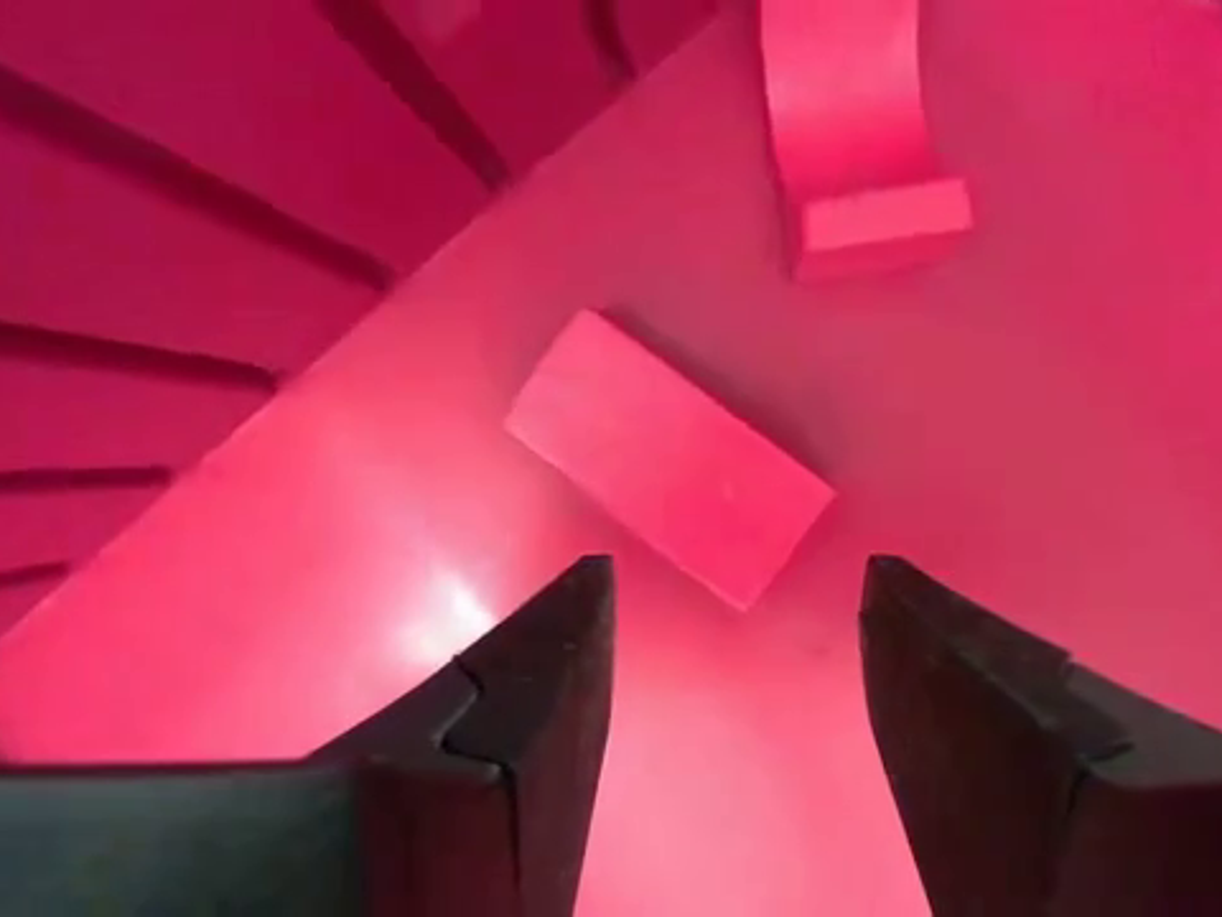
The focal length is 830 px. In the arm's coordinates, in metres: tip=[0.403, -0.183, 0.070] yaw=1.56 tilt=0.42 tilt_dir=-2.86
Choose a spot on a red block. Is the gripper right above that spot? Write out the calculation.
Red block: pixel (668, 457)
Where the gripper would land: (761, 569)
Gap right in the picture ≈ -0.018 m
Gap up in the picture ≈ 0.021 m
Picture right, in the arm's axes = (cos(yaw), sin(yaw)) = (cos(1.56), sin(1.56)) = (0.011, 1.000)
Picture up, in the arm's axes = (-sin(yaw), cos(yaw)) = (-1.000, 0.011)
Move = gap right * picture right + gap up * picture up = -0.018 * (0.011, 1.000) + 0.021 * (-1.000, 0.011) = (-0.021, -0.018) m
New position = tip + move = (0.403, -0.183) + (-0.021, -0.018) = (0.382, -0.201) m
Length of the move = sqrt((-0.021)^2 + (-0.018)^2) = 0.028 m
Lined up (within 0.02 m)? 0.028 >= 0.02, so no
